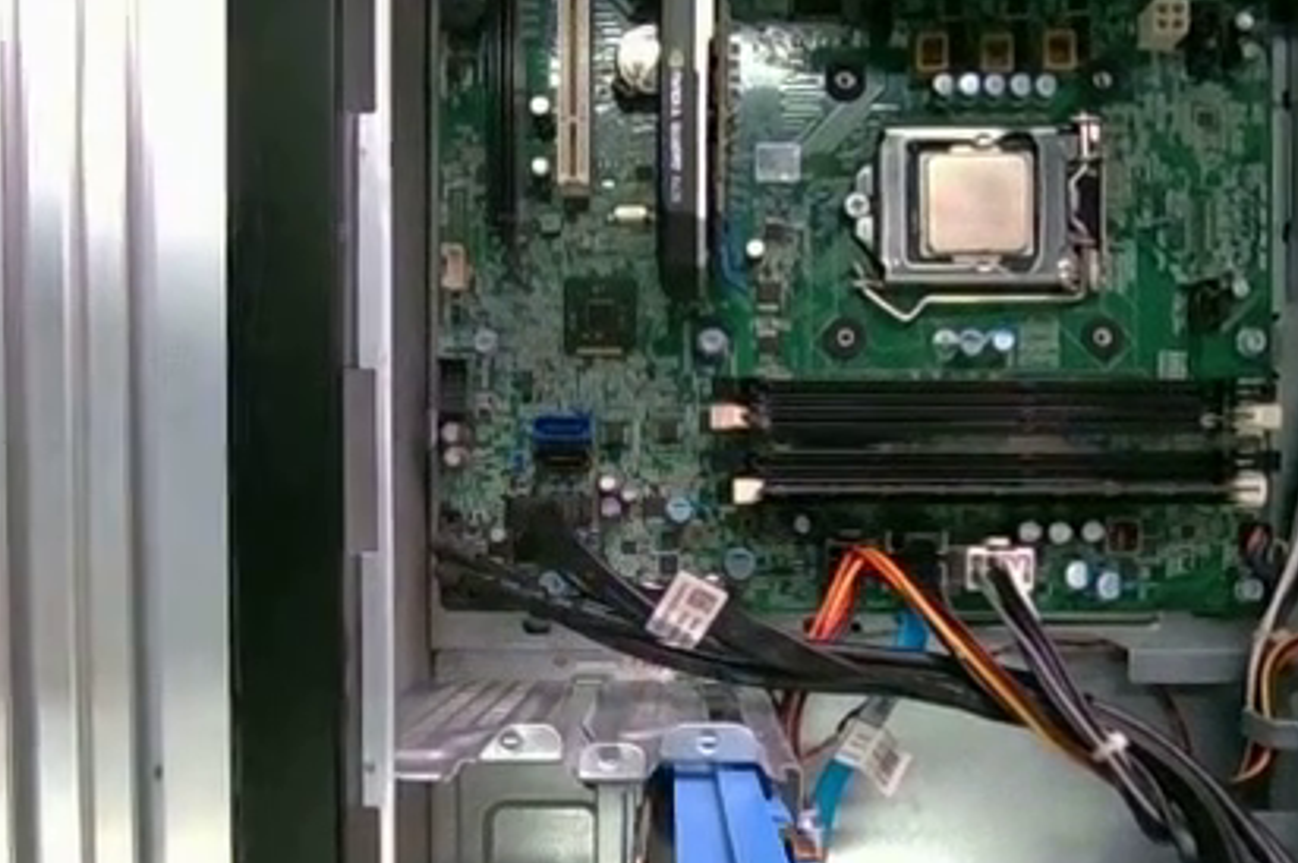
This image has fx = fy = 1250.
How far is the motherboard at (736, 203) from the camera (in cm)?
36.5
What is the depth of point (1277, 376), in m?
0.372
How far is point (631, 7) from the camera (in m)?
0.361
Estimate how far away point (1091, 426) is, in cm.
35.7
